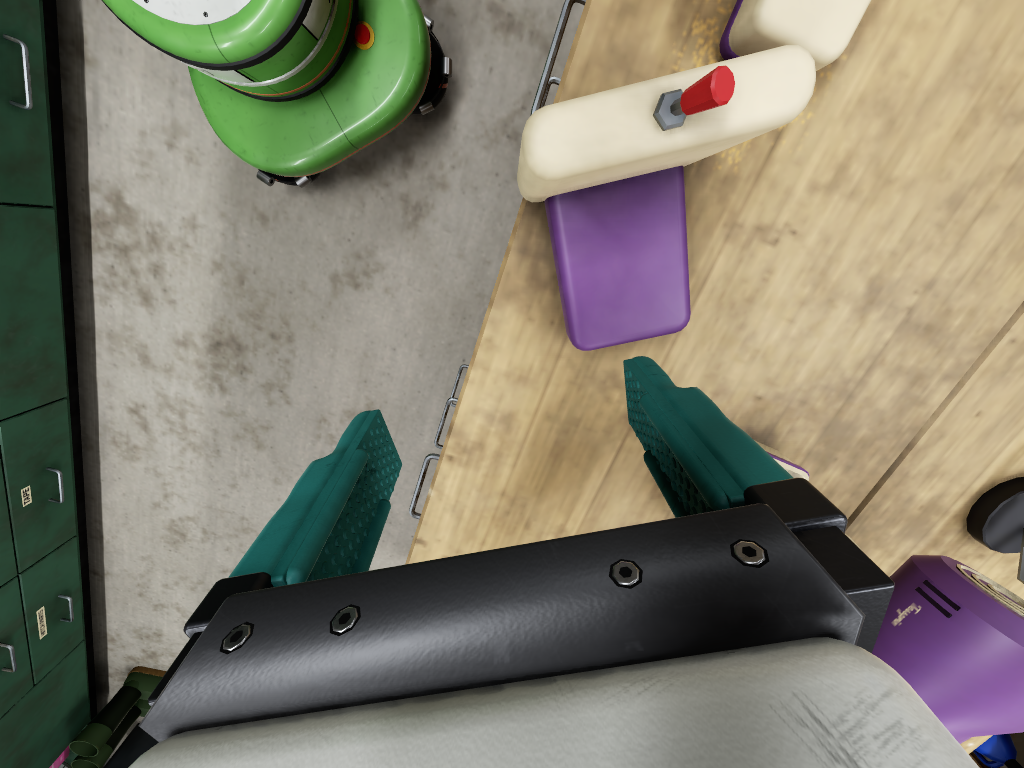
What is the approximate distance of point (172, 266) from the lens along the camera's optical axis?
121.6cm

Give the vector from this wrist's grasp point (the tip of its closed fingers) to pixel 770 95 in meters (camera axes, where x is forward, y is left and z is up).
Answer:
(0.037, -0.130, 0.155)

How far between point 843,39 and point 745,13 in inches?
2.65

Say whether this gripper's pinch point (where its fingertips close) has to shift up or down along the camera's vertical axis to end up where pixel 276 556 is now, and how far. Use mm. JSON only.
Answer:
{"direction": "down", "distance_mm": 27}

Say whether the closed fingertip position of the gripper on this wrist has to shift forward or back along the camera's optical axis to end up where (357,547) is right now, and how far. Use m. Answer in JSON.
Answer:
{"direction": "back", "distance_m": 0.039}

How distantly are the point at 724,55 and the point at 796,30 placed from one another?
5.0 cm

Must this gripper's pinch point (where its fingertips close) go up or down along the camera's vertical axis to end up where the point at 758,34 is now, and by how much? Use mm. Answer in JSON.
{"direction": "up", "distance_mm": 254}

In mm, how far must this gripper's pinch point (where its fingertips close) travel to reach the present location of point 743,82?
201

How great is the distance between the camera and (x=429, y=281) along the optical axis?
1.238 metres

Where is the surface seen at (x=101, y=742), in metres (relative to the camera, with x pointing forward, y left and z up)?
(1.635, 1.753, -1.531)

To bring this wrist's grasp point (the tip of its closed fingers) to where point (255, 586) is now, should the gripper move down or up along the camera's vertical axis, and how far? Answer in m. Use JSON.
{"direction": "down", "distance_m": 0.030}

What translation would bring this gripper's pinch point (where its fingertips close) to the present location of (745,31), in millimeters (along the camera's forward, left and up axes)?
(118, -168, 262)

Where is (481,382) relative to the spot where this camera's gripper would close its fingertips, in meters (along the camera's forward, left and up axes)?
(0.250, 0.030, 0.014)

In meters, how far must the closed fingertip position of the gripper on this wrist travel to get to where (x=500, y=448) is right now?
0.285

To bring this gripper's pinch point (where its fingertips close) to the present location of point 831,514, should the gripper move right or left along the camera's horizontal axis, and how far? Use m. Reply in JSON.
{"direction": "right", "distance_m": 0.058}

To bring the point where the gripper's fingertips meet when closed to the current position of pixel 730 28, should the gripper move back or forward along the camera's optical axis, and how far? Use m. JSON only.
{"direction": "forward", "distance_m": 0.135}

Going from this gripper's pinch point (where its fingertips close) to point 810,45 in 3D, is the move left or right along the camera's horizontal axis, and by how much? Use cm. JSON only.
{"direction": "right", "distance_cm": 20.7}

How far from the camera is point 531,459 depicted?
43.7 cm

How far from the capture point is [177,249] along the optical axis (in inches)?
47.18
